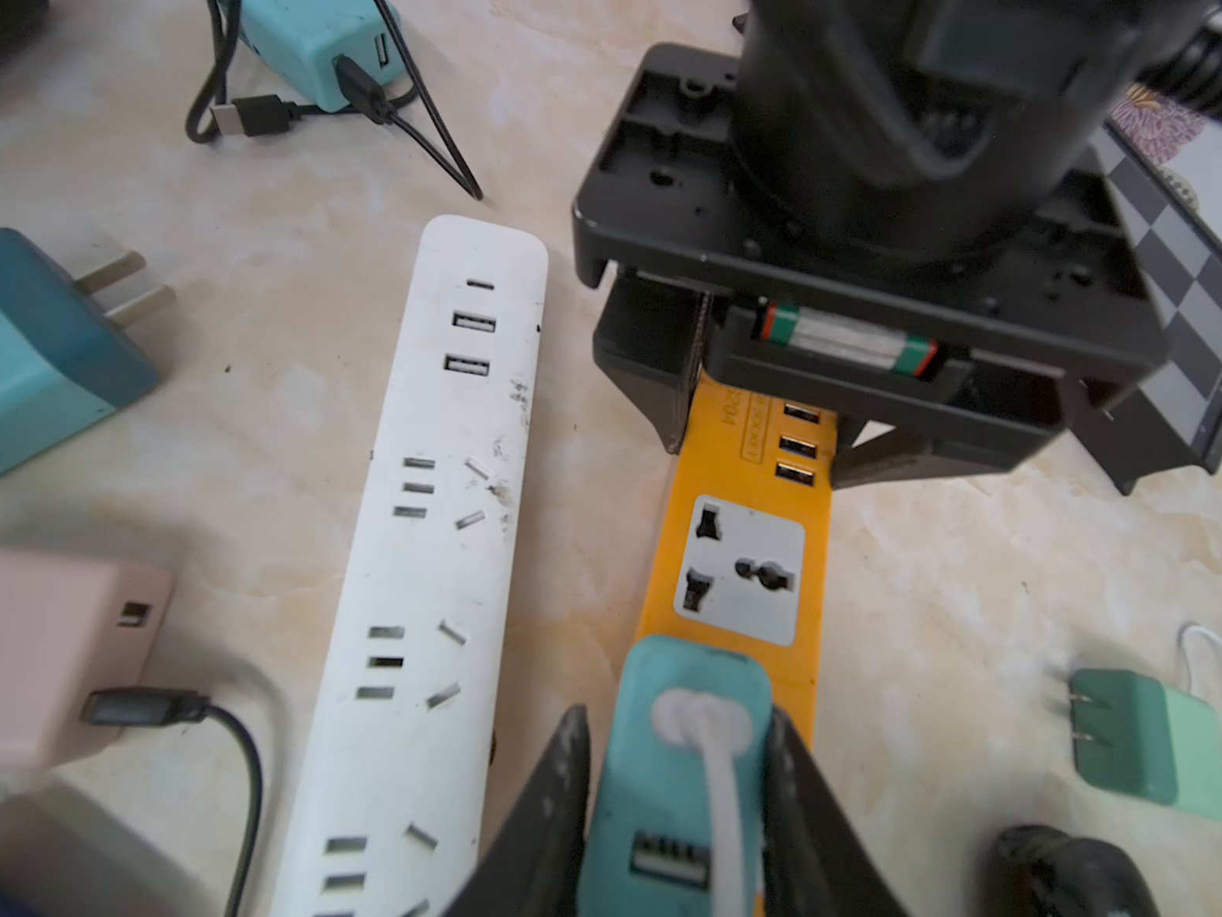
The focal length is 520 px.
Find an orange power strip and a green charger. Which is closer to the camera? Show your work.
Orange power strip: pixel (660, 566), depth ≈ 15.0 cm
Green charger: pixel (1146, 745), depth ≈ 19.4 cm
Comparison: 15.0 < 19.4
Closer: orange power strip
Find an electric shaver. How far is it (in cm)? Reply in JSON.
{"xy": [1076, 882], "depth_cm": 16.2}
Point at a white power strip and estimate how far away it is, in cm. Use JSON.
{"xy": [426, 566], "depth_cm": 13.6}
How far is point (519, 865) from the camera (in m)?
0.064
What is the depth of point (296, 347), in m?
0.167
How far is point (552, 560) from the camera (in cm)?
17.2
